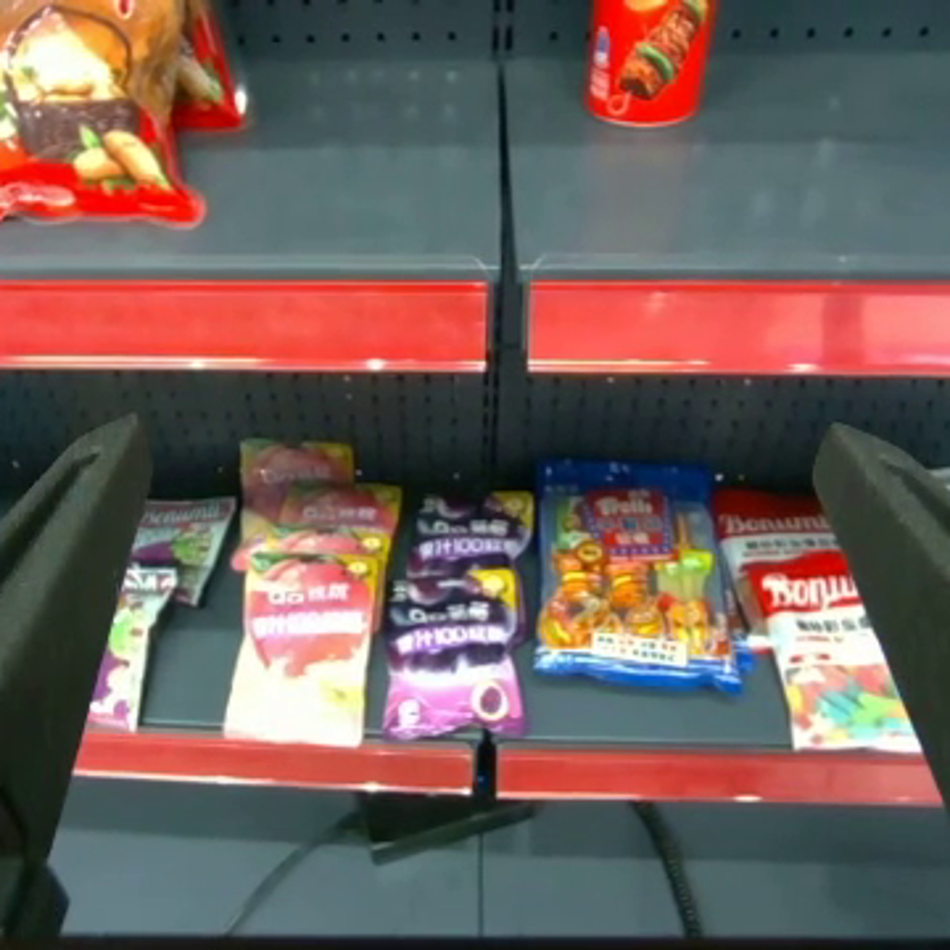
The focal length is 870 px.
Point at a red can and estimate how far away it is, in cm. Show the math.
Location: (645, 88)
Endpoints: (592, 58), (702, 65)
Apparent size = sqrt((702 - 592)^2 + (65 - 58)^2) = 110 px
Actual size ≈ 6.1 cm
Depth = focal length * actual size / apparent size = 870 * 6.1 / 110 = 48.2 cm
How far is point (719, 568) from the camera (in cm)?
73.8
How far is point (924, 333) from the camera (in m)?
0.369
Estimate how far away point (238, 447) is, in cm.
85.9
